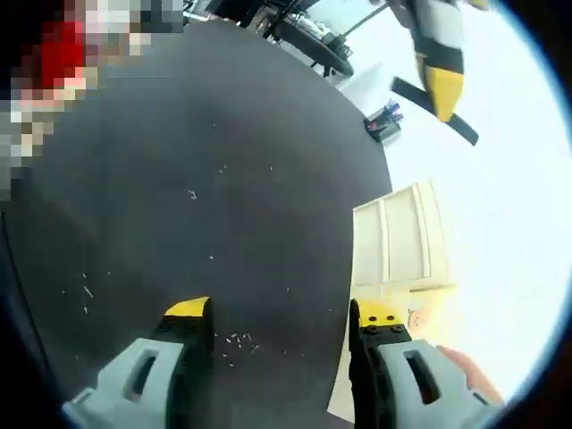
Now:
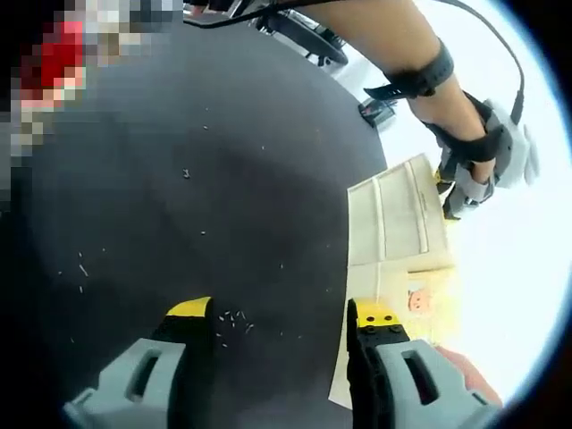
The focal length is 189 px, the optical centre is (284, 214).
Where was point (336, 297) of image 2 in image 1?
[338, 314]
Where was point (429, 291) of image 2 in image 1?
[429, 311]
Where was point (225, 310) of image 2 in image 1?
[232, 332]
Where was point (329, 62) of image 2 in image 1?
[334, 72]
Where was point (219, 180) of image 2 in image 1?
[227, 201]
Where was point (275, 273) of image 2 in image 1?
[281, 295]
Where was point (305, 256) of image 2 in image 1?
[310, 277]
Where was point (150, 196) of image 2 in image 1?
[156, 217]
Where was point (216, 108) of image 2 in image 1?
[224, 123]
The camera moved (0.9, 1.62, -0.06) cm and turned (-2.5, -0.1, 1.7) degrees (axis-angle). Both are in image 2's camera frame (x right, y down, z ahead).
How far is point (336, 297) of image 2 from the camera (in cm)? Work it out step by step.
Match in image 1: (338, 314)
Lens distortion: too large to triangulate
Estimated depth ≈ 22.8 cm
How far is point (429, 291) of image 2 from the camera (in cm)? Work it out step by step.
Match in image 1: (429, 311)
Lens distortion: too large to triangulate
Estimated depth ≈ 21.7 cm
